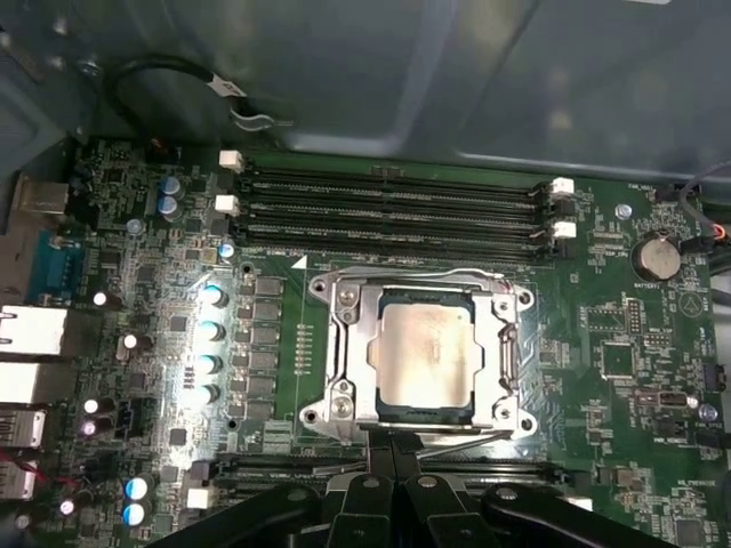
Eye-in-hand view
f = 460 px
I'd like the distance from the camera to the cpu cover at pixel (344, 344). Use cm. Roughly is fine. About 19 cm
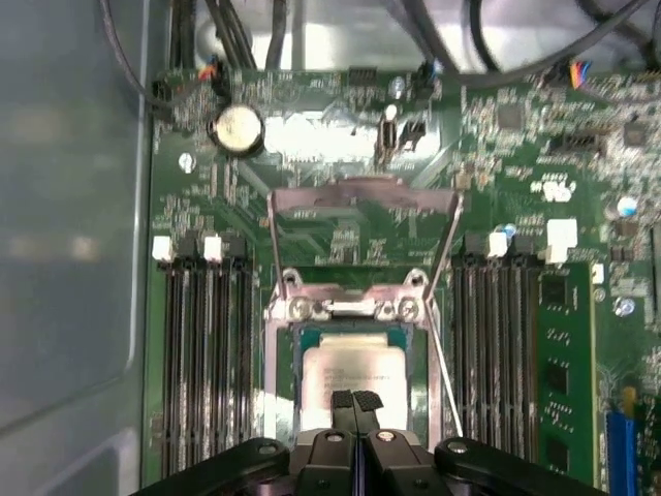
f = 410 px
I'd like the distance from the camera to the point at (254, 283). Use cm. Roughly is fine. About 18 cm
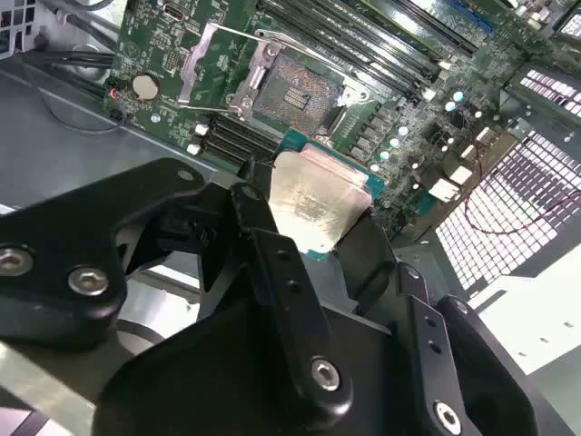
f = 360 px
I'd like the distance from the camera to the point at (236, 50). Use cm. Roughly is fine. About 28 cm
